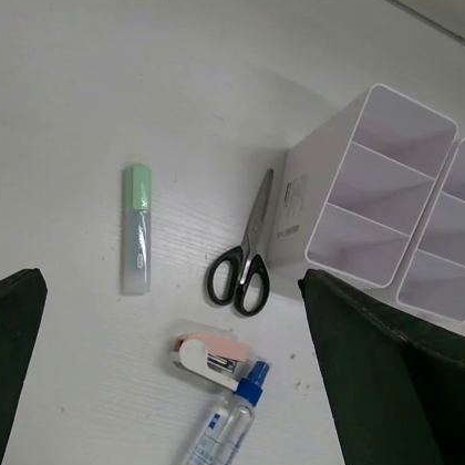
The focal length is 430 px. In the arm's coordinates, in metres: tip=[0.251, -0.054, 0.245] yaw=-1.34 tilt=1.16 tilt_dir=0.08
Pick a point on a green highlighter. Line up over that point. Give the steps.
Green highlighter: pixel (137, 228)
Going straight down, the gripper lands at: (92, 316)
Error right in the image ≈ 0.035 m
Error up in the image ≈ 0.076 m
Image right, in the arm's axes = (cos(yaw), sin(yaw)) = (cos(-1.34), sin(-1.34)) = (0.229, -0.973)
Image up, in the arm's axes = (-sin(yaw), cos(yaw)) = (0.973, 0.229)
Move = error right * image right + error up * image up = 0.035 * (0.229, -0.973) + 0.076 * (0.973, 0.229) = (0.082, -0.017) m
New position = tip + move = (0.251, -0.054) + (0.082, -0.017) = (0.333, -0.071) m
Length of the move = sqrt(0.082^2 + (-0.017)^2) = 0.084 m
Already lined up (within 0.02 m)? 0.084 >= 0.02, so no
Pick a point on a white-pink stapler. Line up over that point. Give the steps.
White-pink stapler: pixel (212, 360)
Going straight down, the gripper lands at: (92, 316)
Error right in the image ≈ 0.103 m
Error up in the image ≈ -0.039 m
Image right, in the arm's axes = (cos(yaw), sin(yaw)) = (cos(-1.34), sin(-1.34)) = (0.229, -0.973)
Image up, in the arm's axes = (-sin(yaw), cos(yaw)) = (0.973, 0.229)
Move = error right * image right + error up * image up = 0.103 * (0.229, -0.973) + (-0.039) * (0.973, 0.229) = (-0.014, -0.109) m
New position = tip + move = (0.251, -0.054) + (-0.014, -0.109) = (0.237, -0.163) m
Length of the move = sqrt((-0.014)^2 + (-0.109)^2) = 0.110 m
Already lined up (within 0.02 m)? 0.110 >= 0.02, so no
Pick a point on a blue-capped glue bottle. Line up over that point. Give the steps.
Blue-capped glue bottle: pixel (219, 434)
Going straight down, the gripper lands at: (92, 316)
Error right in the image ≈ 0.117 m
Error up in the image ≈ -0.104 m
Image right, in the arm's axes = (cos(yaw), sin(yaw)) = (cos(-1.34), sin(-1.34)) = (0.229, -0.973)
Image up, in the arm's axes = (-sin(yaw), cos(yaw)) = (0.973, 0.229)
Move = error right * image right + error up * image up = 0.117 * (0.229, -0.973) + (-0.104) * (0.973, 0.229) = (-0.074, -0.138) m
New position = tip + move = (0.251, -0.054) + (-0.074, -0.138) = (0.177, -0.192) m
Length of the move = sqrt((-0.074)^2 + (-0.138)^2) = 0.157 m
Already lined up (within 0.02 m)? 0.157 >= 0.02, so no
